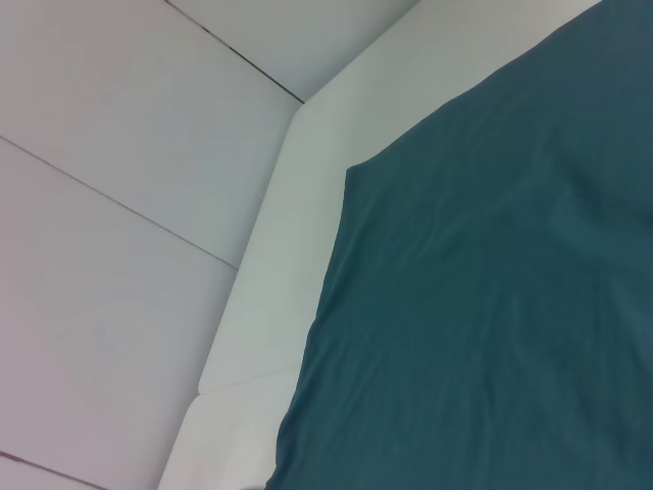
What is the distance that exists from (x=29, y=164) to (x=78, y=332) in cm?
25.2

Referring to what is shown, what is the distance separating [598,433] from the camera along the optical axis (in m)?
0.362

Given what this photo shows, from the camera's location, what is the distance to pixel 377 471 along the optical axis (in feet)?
1.634

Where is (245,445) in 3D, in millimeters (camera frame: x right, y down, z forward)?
(-99, 225, 704)

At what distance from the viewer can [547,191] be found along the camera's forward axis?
50.4 centimetres

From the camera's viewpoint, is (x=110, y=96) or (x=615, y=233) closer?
(x=615, y=233)

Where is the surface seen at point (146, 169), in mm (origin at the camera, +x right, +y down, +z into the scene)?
(-299, -124, 997)

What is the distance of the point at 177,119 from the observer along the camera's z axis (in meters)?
1.056

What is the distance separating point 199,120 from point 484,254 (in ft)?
2.294

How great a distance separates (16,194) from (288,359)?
466 millimetres

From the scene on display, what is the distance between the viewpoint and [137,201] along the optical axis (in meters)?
0.972

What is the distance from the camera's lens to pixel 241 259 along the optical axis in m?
1.052

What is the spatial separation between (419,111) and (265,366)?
370mm

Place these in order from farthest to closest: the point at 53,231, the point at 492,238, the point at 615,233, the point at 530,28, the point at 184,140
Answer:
1. the point at 184,140
2. the point at 53,231
3. the point at 530,28
4. the point at 492,238
5. the point at 615,233

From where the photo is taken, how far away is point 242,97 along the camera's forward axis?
115.0cm

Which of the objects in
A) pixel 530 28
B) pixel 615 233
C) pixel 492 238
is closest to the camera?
pixel 615 233

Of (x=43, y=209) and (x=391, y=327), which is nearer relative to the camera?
(x=391, y=327)

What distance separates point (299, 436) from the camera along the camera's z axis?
609 mm

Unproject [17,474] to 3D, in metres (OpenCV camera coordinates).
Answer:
(-0.394, 0.284, 0.779)

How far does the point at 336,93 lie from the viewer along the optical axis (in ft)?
3.537

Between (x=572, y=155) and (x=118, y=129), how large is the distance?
2.400 ft

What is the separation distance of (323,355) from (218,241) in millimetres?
445

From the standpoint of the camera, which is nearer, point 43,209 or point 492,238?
point 492,238
